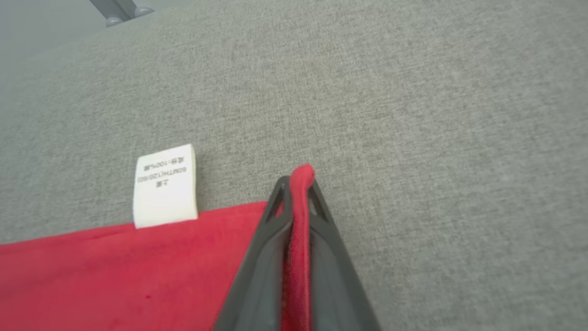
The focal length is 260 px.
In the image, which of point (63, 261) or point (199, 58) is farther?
point (199, 58)

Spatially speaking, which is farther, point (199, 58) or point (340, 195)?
point (199, 58)

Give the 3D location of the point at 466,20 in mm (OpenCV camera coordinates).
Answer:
(91, -77, 137)

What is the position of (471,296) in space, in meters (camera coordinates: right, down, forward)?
(0.057, 0.042, 0.084)

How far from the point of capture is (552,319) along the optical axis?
7.8 centimetres

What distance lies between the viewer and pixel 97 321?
9.5 cm

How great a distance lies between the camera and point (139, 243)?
0.346ft

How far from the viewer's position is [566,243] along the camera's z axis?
0.086 meters

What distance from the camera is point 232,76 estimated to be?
0.148 metres

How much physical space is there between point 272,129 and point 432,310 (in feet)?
0.307

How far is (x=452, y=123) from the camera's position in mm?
111

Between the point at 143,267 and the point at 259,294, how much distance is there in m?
0.067

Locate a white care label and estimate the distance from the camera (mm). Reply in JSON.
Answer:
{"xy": [165, 185], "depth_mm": 106}

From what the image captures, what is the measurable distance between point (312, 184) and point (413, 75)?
78 mm

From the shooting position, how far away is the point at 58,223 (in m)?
0.124

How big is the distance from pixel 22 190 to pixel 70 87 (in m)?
0.082

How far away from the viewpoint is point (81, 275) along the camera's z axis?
0.341 ft

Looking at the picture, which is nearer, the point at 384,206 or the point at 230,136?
the point at 384,206
